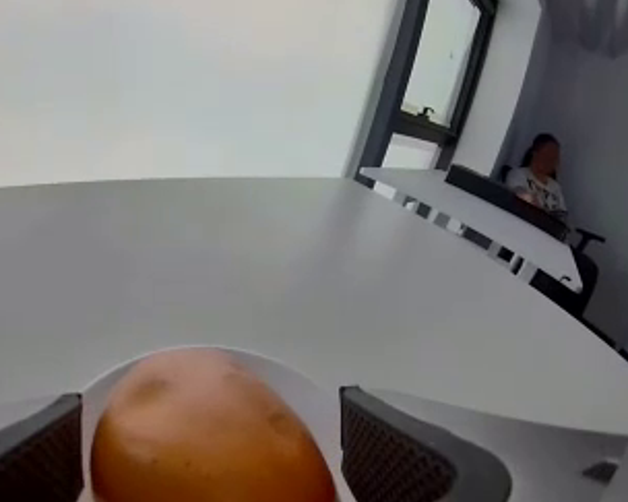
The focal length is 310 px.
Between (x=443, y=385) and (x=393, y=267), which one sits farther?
(x=393, y=267)

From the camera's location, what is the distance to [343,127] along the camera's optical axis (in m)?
1.193

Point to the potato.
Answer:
(215, 486)

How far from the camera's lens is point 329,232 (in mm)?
413

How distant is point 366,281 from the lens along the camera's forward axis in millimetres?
344

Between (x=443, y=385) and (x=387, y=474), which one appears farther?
(x=443, y=385)

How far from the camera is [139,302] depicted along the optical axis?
0.671 ft

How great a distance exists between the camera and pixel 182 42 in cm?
59.0

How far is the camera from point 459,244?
0.552 metres

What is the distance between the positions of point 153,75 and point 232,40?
0.753 ft

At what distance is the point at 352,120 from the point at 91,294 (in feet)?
3.950

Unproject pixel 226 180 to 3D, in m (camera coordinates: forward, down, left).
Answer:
(0.446, -0.106, 0.127)

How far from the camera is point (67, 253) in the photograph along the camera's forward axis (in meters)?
0.209

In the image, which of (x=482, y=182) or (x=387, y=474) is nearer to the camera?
(x=387, y=474)

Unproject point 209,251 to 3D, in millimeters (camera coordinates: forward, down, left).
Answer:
(289, 0, 99)

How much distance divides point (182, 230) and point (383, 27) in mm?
1202

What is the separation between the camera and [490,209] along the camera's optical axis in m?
0.996

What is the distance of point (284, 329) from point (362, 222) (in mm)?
281
